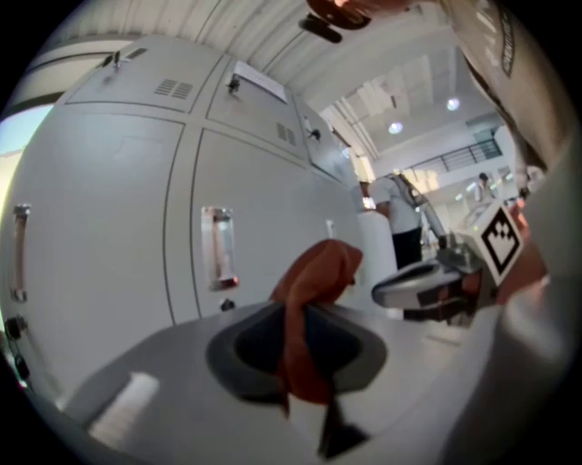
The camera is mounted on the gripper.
(1) How far back from the lens is the cloth near (313, 281)? (Unit: centimeters)
Solution: 10.0
(2) Going by depth from the camera, is the person near (400, 218) the nearer one relative to pixel (219, 226)?
Solution: nope
(3) How much is the distance from pixel (406, 274) to the cloth near (313, 281)? (Unit: centimeters)
Solution: 16.2
